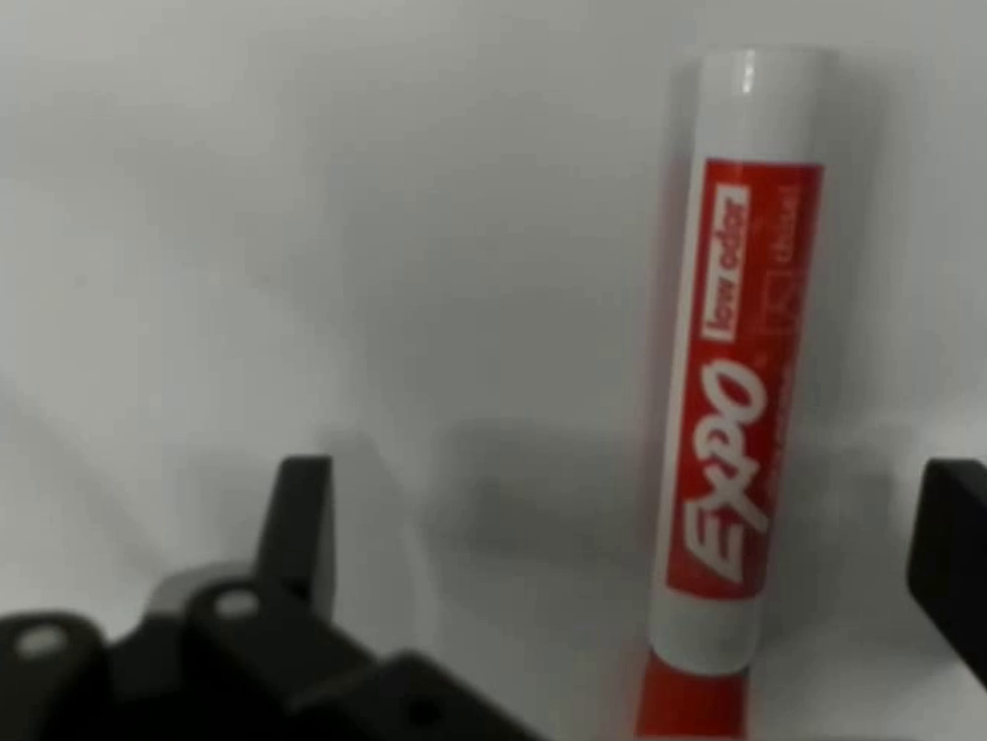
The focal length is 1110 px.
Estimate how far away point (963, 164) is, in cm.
16.3
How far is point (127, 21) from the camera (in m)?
0.159
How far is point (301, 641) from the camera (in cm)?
10.9
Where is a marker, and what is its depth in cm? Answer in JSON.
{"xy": [756, 164], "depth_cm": 14.9}
